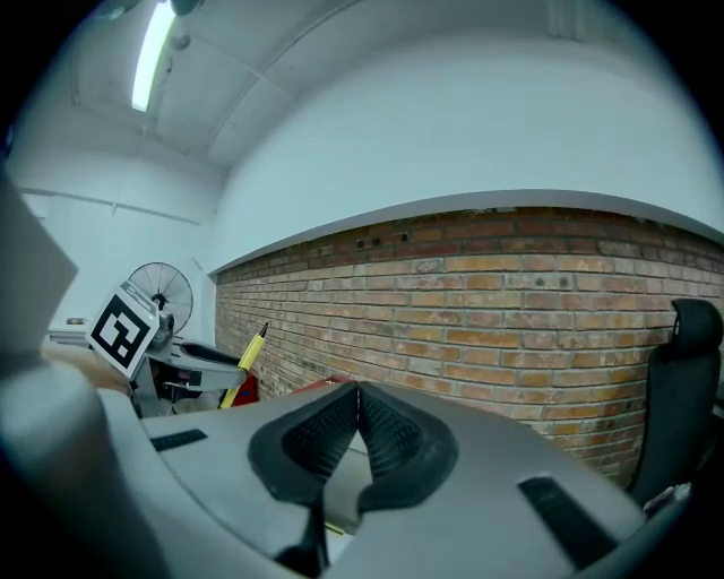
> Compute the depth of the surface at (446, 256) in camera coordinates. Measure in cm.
Around 52.4 cm.
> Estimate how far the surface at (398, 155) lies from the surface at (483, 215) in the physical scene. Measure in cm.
Close to 34.4 cm.
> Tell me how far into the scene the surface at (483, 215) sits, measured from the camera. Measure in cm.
Estimated at 46.3 cm.
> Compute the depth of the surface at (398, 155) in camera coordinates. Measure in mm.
Estimated at 482 mm.
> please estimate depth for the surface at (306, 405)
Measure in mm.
Approximately 72 mm.
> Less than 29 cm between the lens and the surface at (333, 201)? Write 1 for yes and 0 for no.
0
